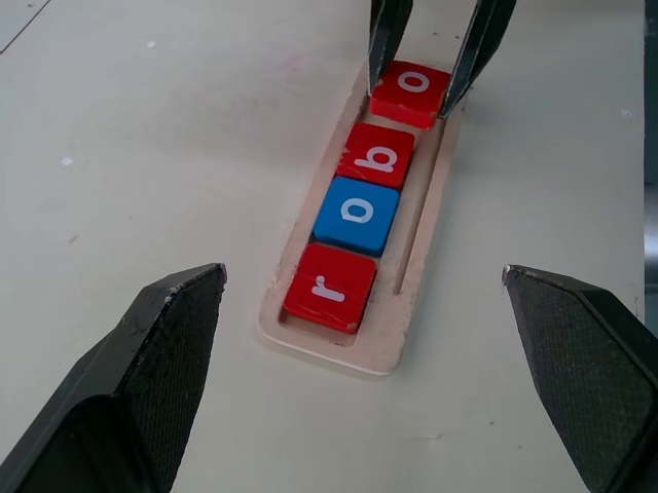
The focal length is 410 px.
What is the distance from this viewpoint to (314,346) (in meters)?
0.16

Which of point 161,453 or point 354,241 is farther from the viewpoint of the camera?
point 354,241

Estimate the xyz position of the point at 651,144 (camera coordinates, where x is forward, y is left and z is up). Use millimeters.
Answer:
(193, -156, 50)

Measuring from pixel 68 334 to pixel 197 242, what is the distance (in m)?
0.07

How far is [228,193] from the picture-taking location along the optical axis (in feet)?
0.65

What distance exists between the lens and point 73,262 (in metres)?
0.19

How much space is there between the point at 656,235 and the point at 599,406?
0.481 feet

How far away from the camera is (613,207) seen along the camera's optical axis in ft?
0.59

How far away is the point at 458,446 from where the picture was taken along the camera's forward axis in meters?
0.14

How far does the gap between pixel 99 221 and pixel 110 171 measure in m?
0.03

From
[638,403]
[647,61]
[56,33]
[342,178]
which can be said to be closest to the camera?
[638,403]

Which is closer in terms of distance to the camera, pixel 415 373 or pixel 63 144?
pixel 415 373

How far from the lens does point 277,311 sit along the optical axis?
16.6cm

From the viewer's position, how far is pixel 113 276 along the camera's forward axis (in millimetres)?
183

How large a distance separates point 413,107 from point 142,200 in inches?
5.38

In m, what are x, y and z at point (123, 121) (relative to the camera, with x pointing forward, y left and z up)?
(0.222, 0.113, 0.069)

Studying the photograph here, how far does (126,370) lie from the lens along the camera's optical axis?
6.0 cm

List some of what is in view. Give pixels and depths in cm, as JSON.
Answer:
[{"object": "wooden tray", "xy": [422, 258], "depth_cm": 17.0}]
